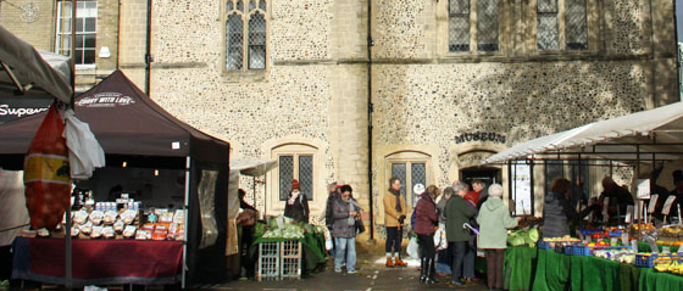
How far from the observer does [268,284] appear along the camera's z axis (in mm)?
12317

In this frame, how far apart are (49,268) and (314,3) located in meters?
9.41

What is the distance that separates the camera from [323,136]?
60.4 feet

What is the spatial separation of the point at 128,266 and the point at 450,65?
957 centimetres

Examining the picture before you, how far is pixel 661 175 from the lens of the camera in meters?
15.6

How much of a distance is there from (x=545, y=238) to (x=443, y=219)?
244cm

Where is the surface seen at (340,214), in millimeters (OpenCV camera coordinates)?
(2, 1221, 13661)

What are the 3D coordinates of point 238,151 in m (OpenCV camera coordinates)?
(-2.43, 0.14, 18.60)

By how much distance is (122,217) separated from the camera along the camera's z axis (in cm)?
1149

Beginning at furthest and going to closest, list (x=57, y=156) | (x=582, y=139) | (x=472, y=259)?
(x=472, y=259), (x=582, y=139), (x=57, y=156)

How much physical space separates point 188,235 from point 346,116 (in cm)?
797

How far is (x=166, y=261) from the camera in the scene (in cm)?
1123

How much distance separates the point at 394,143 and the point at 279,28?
3.93 metres

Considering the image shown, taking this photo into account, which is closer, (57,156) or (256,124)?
(57,156)

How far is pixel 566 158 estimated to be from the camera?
17.1 metres

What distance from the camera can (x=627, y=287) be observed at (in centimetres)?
778

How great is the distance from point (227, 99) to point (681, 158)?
1034cm

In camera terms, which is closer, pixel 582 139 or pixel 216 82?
pixel 582 139

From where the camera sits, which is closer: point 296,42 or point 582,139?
point 582,139

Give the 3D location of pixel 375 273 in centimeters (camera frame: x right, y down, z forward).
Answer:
(61, 229, 1385)

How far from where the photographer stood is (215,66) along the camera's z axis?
18805mm

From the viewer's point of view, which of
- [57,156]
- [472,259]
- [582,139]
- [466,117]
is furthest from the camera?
[466,117]

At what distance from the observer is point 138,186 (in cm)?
1374
